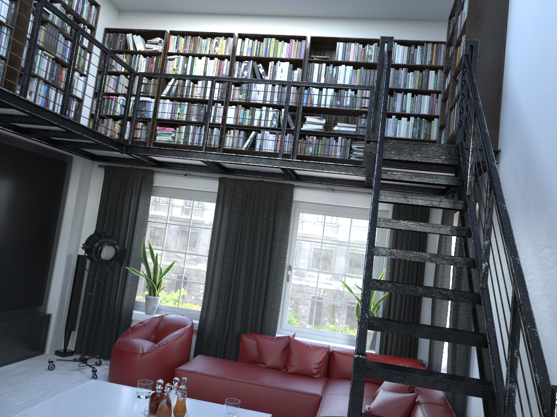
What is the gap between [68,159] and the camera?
599cm

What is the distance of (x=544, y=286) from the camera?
7.70 ft

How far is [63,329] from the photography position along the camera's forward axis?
19.9ft

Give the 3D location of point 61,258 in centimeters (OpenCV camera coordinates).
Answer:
(-268, 85, 596)

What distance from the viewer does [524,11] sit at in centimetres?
322

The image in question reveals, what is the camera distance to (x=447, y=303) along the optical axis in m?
4.73

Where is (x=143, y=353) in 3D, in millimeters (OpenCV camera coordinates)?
(-1366, 1667, 4890)

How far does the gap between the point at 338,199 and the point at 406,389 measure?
231 centimetres

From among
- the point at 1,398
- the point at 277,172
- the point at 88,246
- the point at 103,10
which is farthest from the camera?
the point at 103,10

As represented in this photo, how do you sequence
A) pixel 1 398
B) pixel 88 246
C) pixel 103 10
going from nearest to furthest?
pixel 1 398 → pixel 88 246 → pixel 103 10

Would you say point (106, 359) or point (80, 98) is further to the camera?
point (106, 359)

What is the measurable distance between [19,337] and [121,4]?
14.1 feet

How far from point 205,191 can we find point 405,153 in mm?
3285

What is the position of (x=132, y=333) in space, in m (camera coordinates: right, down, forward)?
(-1.63, 1.61, 5.38)

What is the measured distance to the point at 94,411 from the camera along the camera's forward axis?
11.9ft

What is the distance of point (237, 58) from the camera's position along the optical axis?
19.5ft

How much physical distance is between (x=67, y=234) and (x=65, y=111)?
2305 mm

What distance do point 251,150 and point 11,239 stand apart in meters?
2.78

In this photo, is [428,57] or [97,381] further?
[428,57]

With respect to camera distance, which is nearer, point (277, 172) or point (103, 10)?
point (277, 172)

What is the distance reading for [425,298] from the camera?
5.37 meters

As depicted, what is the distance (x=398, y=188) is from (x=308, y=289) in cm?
161

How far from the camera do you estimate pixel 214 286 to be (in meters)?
5.70
